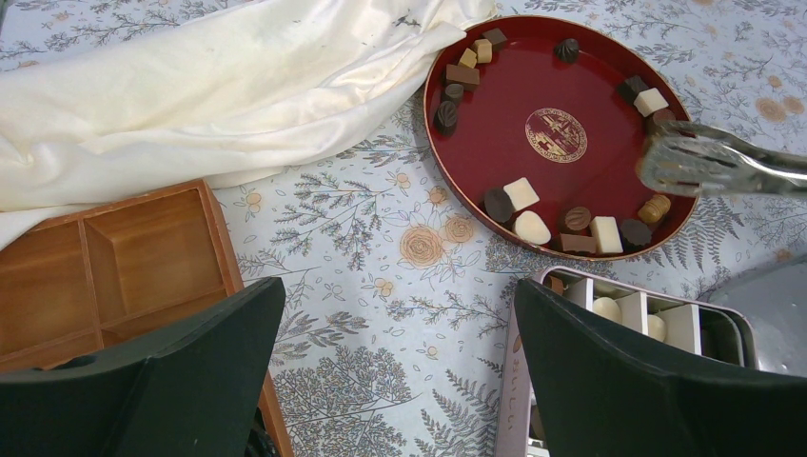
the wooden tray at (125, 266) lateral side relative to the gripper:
left
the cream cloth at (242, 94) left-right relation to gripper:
left
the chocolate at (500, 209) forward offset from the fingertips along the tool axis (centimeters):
18
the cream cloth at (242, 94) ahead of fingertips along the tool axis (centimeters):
25
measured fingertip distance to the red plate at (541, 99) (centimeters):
38
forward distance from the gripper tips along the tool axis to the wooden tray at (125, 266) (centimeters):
11
